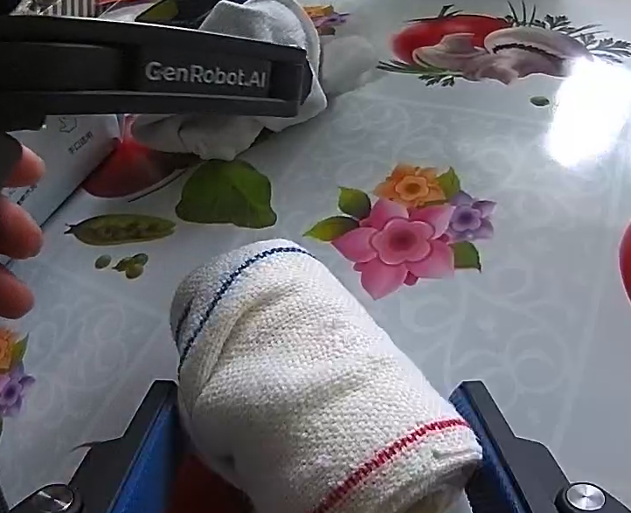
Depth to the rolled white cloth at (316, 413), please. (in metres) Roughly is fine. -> 0.09 metres
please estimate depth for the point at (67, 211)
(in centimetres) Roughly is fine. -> 23 centimetres
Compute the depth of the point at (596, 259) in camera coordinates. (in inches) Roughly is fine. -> 6 inches
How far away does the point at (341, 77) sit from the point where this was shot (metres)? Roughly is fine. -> 0.24 metres
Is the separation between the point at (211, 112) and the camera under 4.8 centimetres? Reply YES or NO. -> NO
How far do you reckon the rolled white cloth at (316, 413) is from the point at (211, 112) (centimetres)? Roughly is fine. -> 7 centimetres
